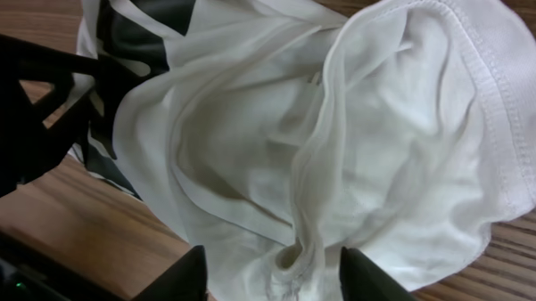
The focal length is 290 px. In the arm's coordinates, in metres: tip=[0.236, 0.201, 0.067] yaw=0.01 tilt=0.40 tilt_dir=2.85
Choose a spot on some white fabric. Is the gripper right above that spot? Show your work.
White fabric: pixel (329, 133)
Spot straight below the gripper: (309, 212)
Error right in the picture ≈ 0.004 m
Error up in the picture ≈ 0.033 m
Picture right, in the arm's axes = (cos(yaw), sin(yaw)) = (cos(0.01), sin(0.01)) = (1.000, 0.010)
Picture up, in the arm's axes = (-sin(yaw), cos(yaw)) = (-0.010, 1.000)
Move = error right × picture right + error up × picture up = 0.004 × (1.000, 0.010) + 0.033 × (-0.010, 1.000) = (0.004, 0.033) m
Goal = tip + move = (0.236, 0.201) + (0.004, 0.033) = (0.240, 0.234) m
Distance to move = √(0.004² + 0.033²) = 0.033 m
Lined up (within 0.02 m)? 0.033 ≥ 0.02, so no
